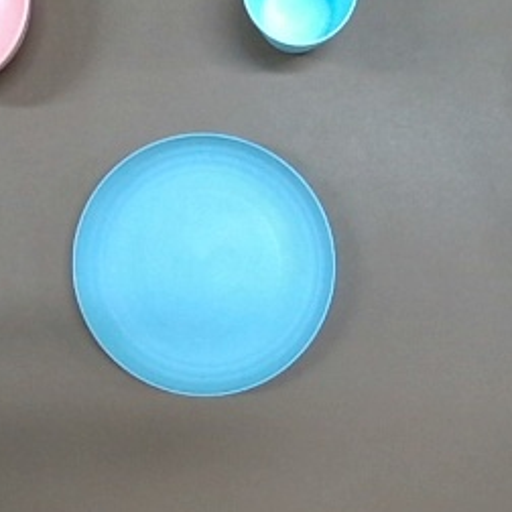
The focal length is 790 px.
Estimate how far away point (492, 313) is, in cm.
62.9
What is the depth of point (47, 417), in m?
0.641
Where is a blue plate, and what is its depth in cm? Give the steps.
Pixel: (204, 238)
Edge pixels: (74, 265), (334, 265)
Size in pixels = 334 − 74 = 260 px
Real size ≈ 20.2 cm
Distance = focal length × real size / size in pixels = 790 × 20.2 / 260 = 61.4 cm
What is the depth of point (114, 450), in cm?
64.4
